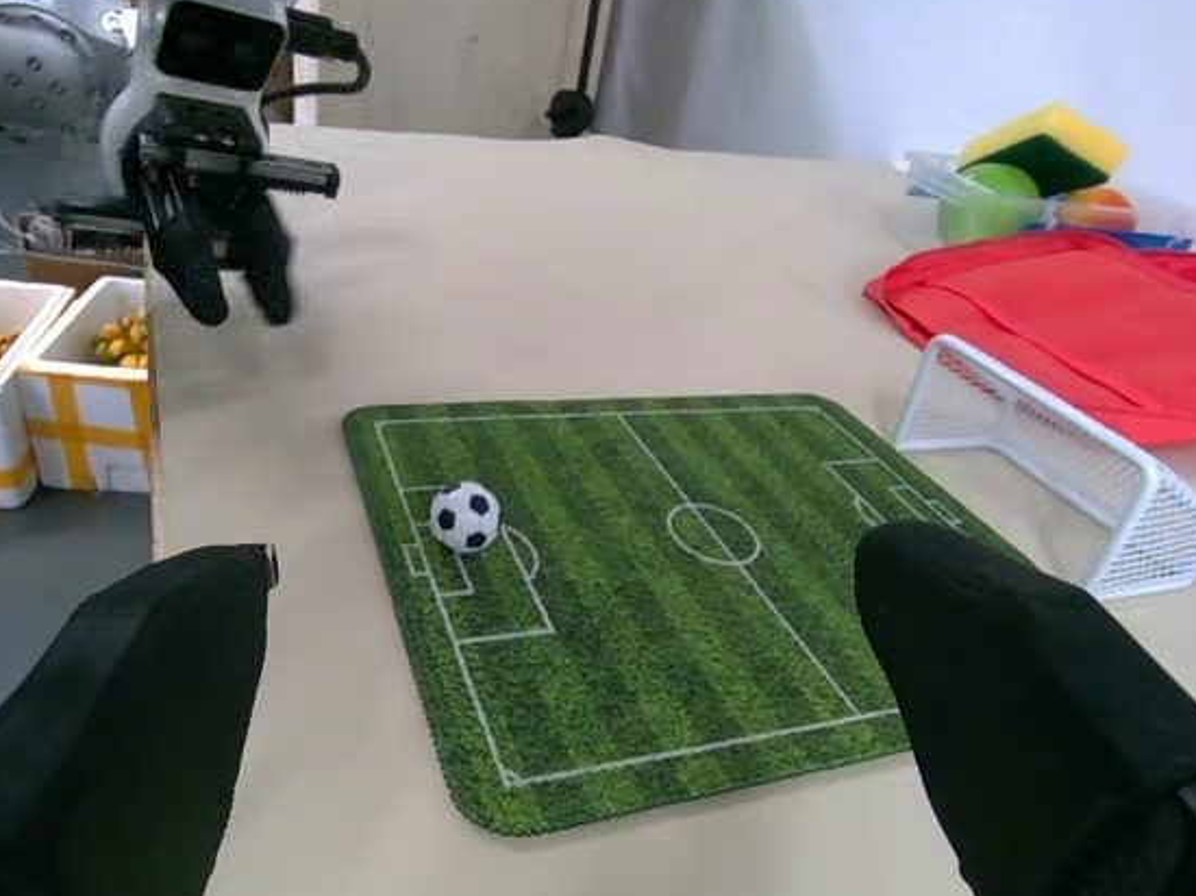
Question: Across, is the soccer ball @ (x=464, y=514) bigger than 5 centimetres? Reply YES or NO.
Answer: NO

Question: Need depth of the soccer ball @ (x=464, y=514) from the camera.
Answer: Around 10.0 inches.

